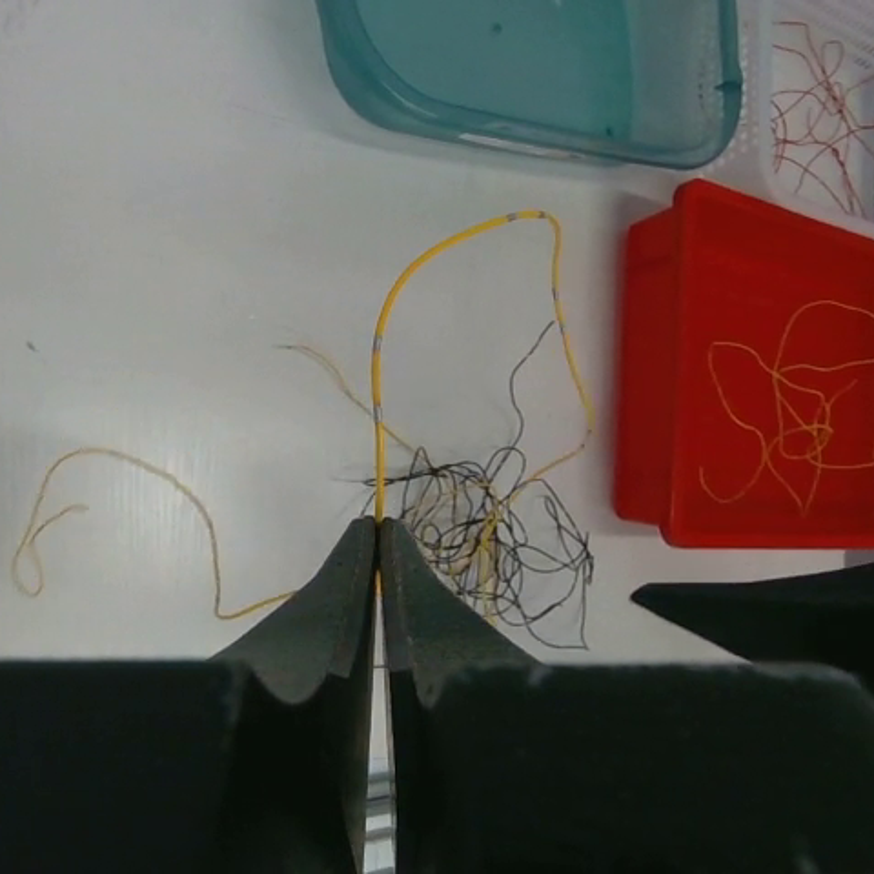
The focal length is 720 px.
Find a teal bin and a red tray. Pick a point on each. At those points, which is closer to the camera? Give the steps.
Teal bin: pixel (609, 81), depth ~ 61.9 cm
Red tray: pixel (747, 292), depth ~ 68.4 cm
Depths: 61.9 < 68.4
Closer to the camera: teal bin
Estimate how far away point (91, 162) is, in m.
0.44
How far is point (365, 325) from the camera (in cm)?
51.9
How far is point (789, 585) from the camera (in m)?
0.27
